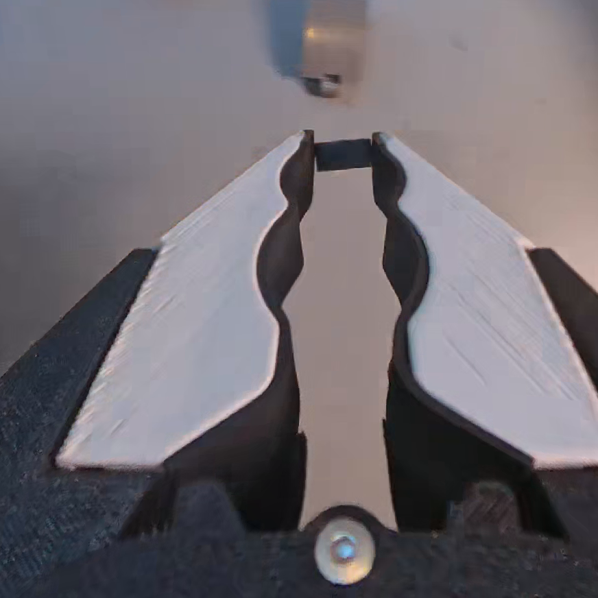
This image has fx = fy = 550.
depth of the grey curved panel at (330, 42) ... 19.9 centimetres
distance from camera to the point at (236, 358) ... 7.9 centimetres
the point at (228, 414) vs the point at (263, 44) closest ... The point at (228, 414)
